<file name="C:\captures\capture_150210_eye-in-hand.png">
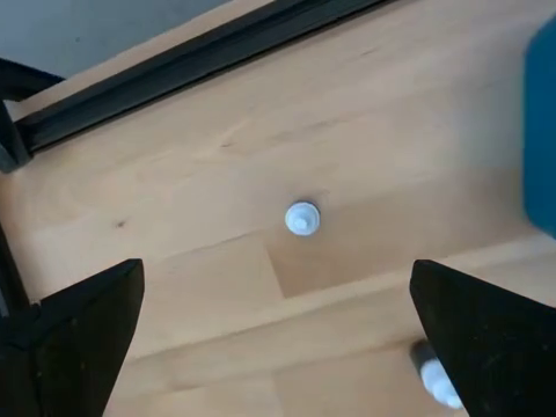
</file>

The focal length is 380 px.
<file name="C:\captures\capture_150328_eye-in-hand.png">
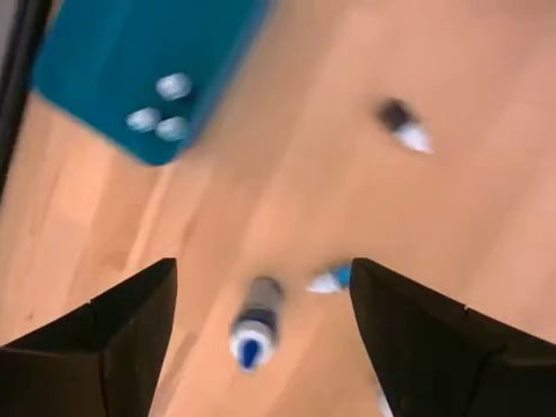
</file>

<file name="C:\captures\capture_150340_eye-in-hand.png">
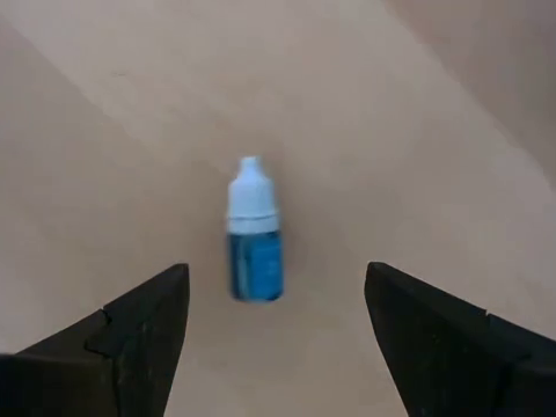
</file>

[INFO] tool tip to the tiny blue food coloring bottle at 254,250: 0.8 inches
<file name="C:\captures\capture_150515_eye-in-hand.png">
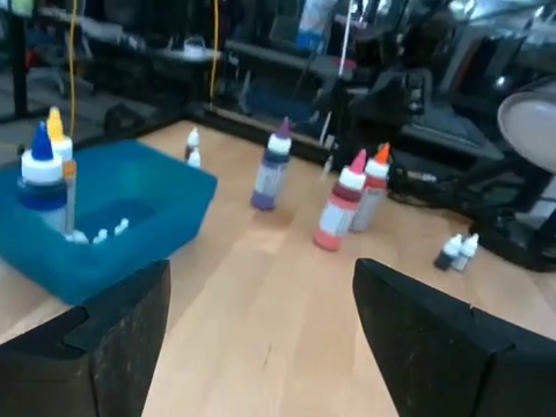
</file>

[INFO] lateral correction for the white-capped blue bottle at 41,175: left
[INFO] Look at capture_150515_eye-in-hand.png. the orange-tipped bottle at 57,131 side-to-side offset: left: 5.8 inches
